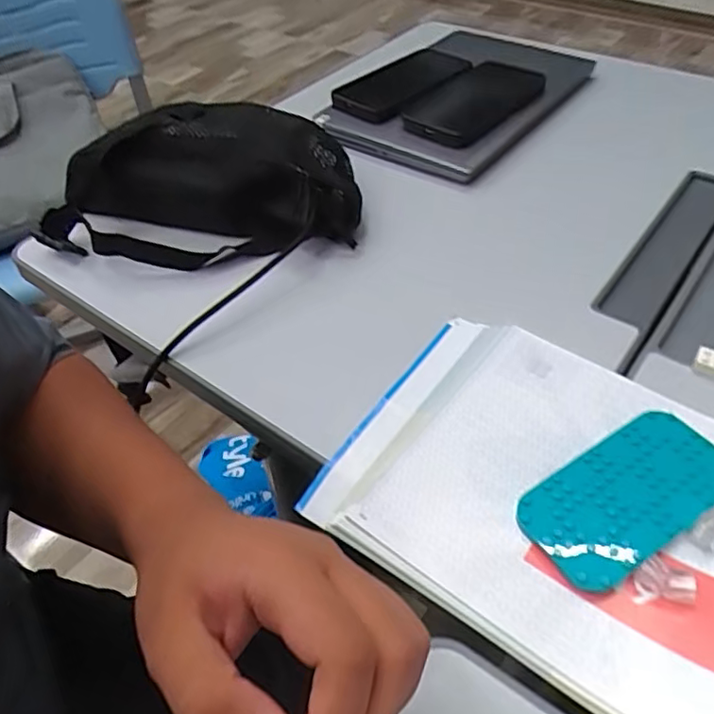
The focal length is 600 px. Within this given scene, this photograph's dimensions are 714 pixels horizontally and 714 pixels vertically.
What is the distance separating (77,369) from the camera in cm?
39.2

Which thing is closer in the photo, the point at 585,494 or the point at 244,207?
the point at 585,494

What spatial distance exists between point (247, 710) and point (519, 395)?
261mm

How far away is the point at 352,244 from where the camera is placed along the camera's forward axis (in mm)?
504

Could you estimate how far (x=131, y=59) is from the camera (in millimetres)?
1054

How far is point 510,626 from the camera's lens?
0.968ft

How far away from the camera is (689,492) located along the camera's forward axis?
32.8 centimetres

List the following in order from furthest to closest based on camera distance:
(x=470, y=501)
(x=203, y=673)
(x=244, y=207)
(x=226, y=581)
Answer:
(x=244, y=207) > (x=470, y=501) > (x=226, y=581) > (x=203, y=673)

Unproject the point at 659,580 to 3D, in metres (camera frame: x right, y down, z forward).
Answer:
(0.148, 0.109, 0.295)

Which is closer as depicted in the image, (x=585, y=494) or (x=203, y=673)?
(x=203, y=673)

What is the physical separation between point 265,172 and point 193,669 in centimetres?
39.6

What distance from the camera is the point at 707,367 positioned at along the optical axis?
403 mm

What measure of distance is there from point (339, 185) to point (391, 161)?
0.110 m

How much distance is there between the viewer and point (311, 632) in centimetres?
19.7

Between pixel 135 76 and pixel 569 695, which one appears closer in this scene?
pixel 569 695

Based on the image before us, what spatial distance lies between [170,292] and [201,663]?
13.94 inches

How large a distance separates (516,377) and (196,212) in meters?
0.318

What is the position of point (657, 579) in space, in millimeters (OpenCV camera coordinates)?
(147, 109, 295)

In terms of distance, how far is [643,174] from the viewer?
0.846 m

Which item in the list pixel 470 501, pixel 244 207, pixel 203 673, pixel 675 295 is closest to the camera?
pixel 203 673

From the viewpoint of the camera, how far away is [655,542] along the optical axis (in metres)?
0.313

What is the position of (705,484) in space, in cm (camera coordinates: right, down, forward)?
(19.2, 7.0, 33.1)

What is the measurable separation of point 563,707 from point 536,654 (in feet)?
0.080
